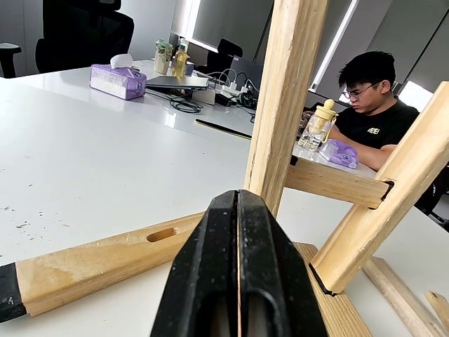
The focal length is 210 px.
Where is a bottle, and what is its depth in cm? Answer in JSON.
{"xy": [316, 133], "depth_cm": 78.8}
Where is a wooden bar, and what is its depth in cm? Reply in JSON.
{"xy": [297, 21], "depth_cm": 10.3}
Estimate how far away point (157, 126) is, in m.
0.482
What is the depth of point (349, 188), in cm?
17.7
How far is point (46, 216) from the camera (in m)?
0.199
